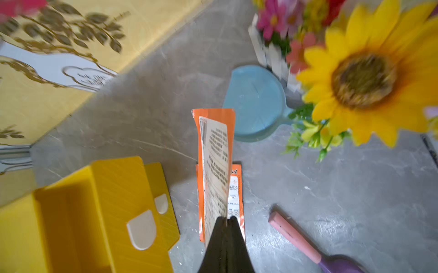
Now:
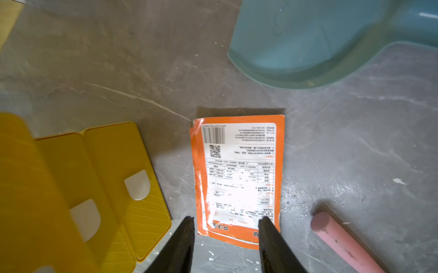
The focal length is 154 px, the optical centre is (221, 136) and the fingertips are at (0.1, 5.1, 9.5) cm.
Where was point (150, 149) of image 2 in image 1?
[169, 180]
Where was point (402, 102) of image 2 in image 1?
[298, 147]
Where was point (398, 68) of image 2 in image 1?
[293, 132]
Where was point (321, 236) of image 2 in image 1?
[273, 225]
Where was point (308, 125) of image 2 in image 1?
[259, 160]
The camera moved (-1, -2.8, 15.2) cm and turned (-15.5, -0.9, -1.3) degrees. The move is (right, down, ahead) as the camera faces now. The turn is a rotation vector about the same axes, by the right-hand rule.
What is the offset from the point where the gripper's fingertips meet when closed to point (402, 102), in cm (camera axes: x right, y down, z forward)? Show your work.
In image 1: (298, 147)
Lens distortion: small
Corrected for the turn = (298, 147) rotated by (15.5, 0.9, 1.3) degrees = (303, 107)
Parallax in x = 303 - 402 = -99 px
Pixels from centre = 303 - 221 = 82 px
Depth = (focal length · move right - pixels from centre · move ahead) / parallax = (154 · (-1) - 82 · 15.2) / (-99) = (-154 - 1246.4) / (-99) = -1400.4 / (-99) = 14.1 cm
Right of the camera ≈ 16.7 cm
Down from the camera ≈ -3.0 cm
From the fingertips = (right, down, depth) - fingertips = (16.7, -3.0, 14.1) - (0.1, 5.1, 9.5) = (16.6, -8.1, 4.6) cm
Would closing now pinch that exact spot? no
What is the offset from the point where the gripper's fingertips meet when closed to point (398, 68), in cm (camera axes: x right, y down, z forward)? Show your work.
In image 1: (293, 132)
Lens distortion: small
Corrected for the turn = (293, 132) rotated by (15.5, 0.9, 1.3) degrees = (300, 91)
Parallax in x = 300 - 398 = -98 px
Pixels from centre = 300 - 221 = 79 px
Depth = (focal length · move right - pixels from centre · move ahead) / parallax = (154 · (-1) - 79 · 15.2) / (-98) = (-154 - 1200.8) / (-98) = -1354.8 / (-98) = 13.8 cm
Right of the camera ≈ 16.0 cm
Down from the camera ≈ -5.8 cm
From the fingertips = (right, down, depth) - fingertips = (16.0, -5.8, 13.8) - (0.1, 5.1, 9.5) = (15.9, -10.9, 4.3) cm
Would closing now pinch that exact spot? no
